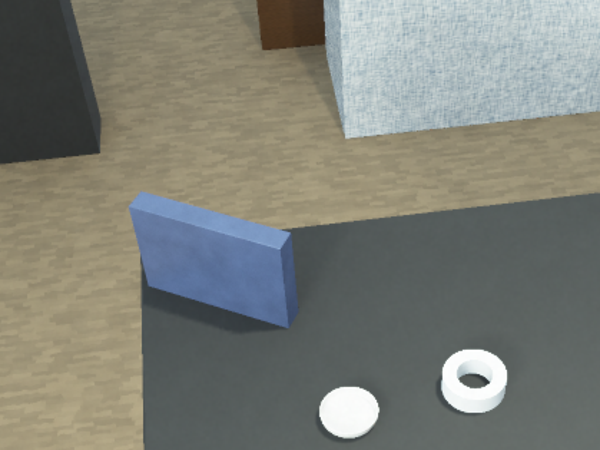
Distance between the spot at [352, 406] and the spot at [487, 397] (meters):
0.116
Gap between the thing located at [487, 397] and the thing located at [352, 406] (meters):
0.060
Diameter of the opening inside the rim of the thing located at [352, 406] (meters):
0.048
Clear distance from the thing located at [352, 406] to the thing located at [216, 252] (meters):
0.090
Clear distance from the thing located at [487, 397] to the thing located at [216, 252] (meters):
0.152
